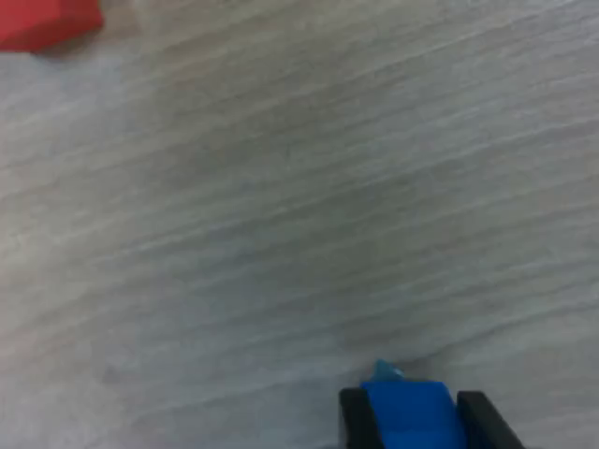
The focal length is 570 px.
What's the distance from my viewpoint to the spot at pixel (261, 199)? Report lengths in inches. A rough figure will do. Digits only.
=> 7
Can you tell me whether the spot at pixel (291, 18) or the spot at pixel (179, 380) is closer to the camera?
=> spot at pixel (291, 18)
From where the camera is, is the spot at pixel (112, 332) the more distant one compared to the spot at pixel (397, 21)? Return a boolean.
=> True
